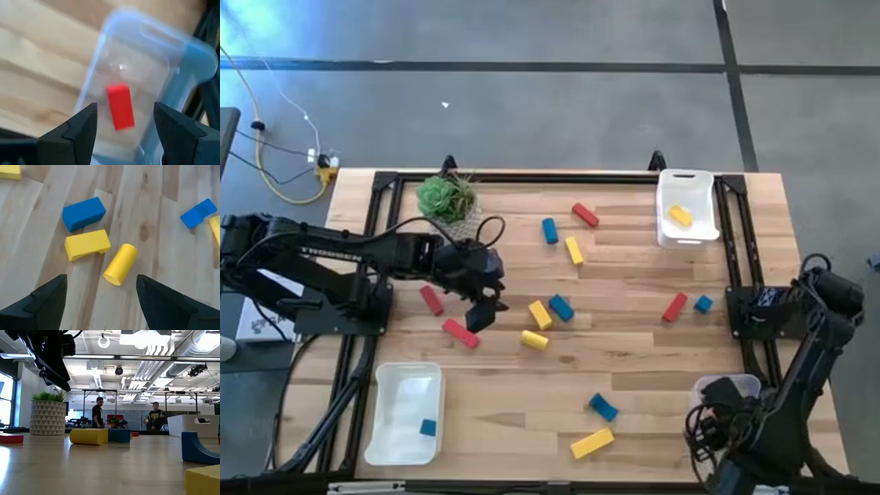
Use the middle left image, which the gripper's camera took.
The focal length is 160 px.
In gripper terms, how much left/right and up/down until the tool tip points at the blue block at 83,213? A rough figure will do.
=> 2 centimetres to the left, 3 centimetres up
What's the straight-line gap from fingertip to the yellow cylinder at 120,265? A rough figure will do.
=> approximately 13 centimetres
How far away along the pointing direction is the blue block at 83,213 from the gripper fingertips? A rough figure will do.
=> approximately 15 centimetres
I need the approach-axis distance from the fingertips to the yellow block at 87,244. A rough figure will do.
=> approximately 12 centimetres
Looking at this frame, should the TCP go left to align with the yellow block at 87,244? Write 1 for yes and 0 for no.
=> 1
